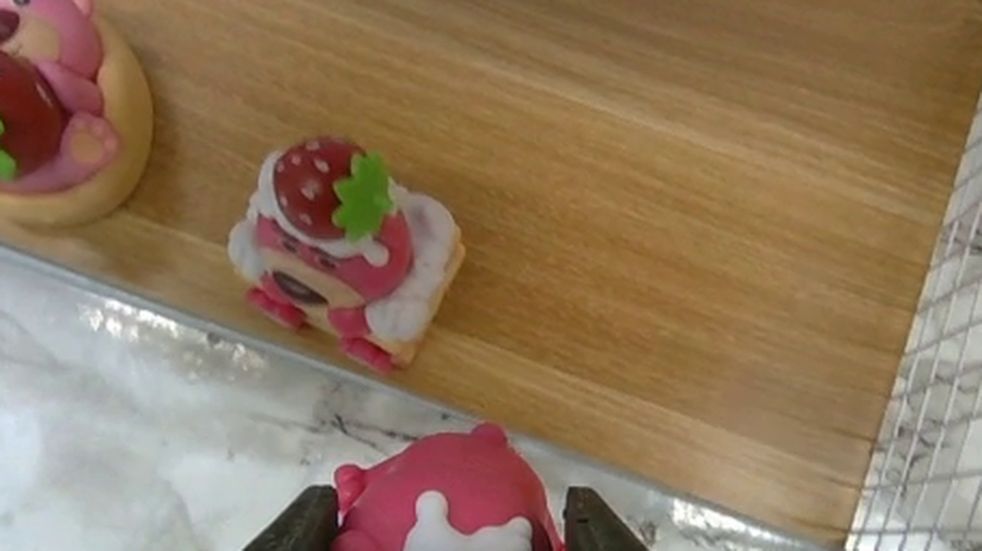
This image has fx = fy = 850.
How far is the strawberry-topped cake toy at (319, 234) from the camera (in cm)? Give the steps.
Physical span ≈ 5.0 cm
Opposite edges: (249, 199), (442, 295)
Span in pixels = √((442 - 249)² + (295 - 199)²) = 216 px
Distance from the camera = focal length × physical span / span in pixels = 850 × 5.0 / 216 = 19.7 cm
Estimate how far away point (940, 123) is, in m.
0.242
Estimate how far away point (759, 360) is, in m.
0.232
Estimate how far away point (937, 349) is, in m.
0.245
